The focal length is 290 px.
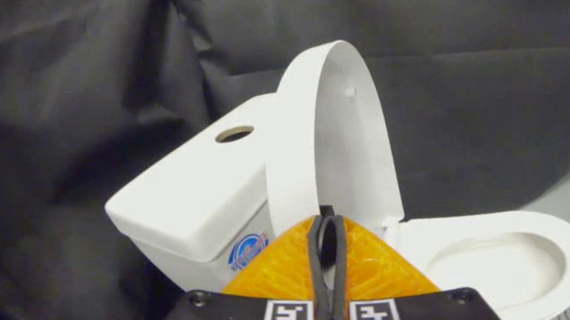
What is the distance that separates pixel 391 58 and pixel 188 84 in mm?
420

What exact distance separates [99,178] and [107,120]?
93 millimetres

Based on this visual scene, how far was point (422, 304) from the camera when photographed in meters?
0.067

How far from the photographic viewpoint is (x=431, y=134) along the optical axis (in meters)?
0.625

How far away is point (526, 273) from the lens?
1.167 ft

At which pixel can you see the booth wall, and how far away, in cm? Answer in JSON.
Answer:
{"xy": [452, 45], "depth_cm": 50.5}

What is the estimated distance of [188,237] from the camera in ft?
0.674

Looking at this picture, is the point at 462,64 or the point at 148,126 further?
the point at 462,64

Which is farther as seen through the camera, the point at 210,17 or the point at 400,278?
the point at 210,17

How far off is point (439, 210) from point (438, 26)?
0.581 meters

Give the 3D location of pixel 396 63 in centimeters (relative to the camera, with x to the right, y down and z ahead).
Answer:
(23.3, -23.1, 54.7)

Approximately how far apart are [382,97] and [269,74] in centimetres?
25.3

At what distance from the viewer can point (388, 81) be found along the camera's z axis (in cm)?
57.0

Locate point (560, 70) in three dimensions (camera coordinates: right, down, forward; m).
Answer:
(0.734, -0.239, 0.477)

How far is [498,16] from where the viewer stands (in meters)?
0.447

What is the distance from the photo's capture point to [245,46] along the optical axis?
0.552 metres

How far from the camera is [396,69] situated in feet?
1.816

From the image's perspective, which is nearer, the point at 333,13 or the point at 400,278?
the point at 400,278
